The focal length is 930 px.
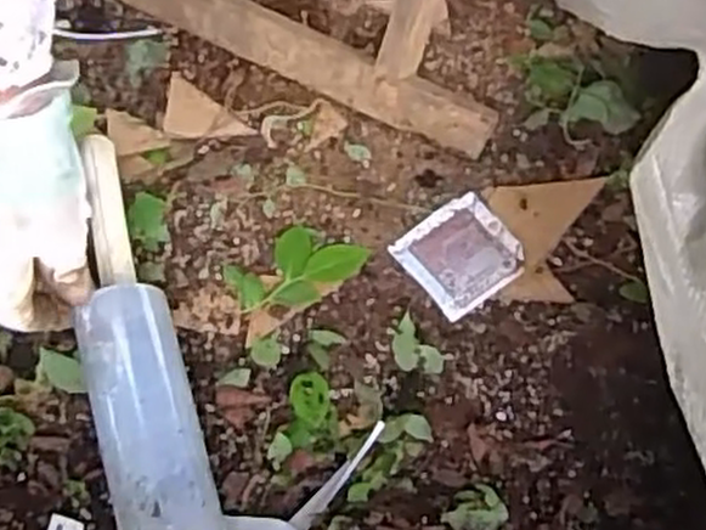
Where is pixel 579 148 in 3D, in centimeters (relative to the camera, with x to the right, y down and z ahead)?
(14.6, -7.3, 60.6)

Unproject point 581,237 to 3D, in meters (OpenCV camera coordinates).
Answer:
(0.142, -0.016, 0.576)

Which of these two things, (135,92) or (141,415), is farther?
(135,92)

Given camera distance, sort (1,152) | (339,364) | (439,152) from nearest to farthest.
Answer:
(1,152) → (339,364) → (439,152)

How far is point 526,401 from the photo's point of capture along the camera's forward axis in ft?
1.723

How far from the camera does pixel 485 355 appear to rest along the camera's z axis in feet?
1.792

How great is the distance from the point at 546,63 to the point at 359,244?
0.181m

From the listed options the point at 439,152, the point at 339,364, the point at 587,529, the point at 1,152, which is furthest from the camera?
the point at 439,152

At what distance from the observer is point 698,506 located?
0.484m

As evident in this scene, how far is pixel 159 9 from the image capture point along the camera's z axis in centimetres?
65.6

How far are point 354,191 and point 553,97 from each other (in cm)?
14.7

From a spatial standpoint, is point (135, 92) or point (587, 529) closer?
point (587, 529)

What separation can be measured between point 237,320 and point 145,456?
0.392 feet

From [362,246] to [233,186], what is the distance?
94 millimetres

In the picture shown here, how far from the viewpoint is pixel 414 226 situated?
1.943ft

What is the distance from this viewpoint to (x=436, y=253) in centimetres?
57.8

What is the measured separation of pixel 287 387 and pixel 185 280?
0.324ft

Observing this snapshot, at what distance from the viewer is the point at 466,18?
2.162 ft

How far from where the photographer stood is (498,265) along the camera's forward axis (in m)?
0.570

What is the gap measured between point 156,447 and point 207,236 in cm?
15.9

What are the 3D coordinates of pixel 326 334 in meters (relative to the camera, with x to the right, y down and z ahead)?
(-0.016, 0.043, 0.557)

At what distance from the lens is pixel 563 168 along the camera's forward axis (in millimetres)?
602

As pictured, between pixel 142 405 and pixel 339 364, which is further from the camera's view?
pixel 339 364
